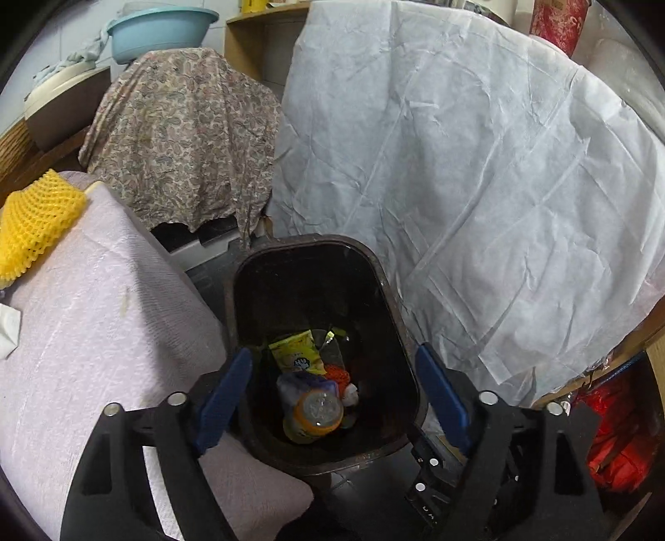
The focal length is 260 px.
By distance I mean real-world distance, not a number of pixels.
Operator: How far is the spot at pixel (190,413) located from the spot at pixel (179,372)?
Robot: That's roughly 69 mm.
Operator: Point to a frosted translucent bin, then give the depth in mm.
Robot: No frosted translucent bin in view, so I can't say.
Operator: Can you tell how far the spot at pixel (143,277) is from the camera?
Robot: Somewhere near 126 mm.
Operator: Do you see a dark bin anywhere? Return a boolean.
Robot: True
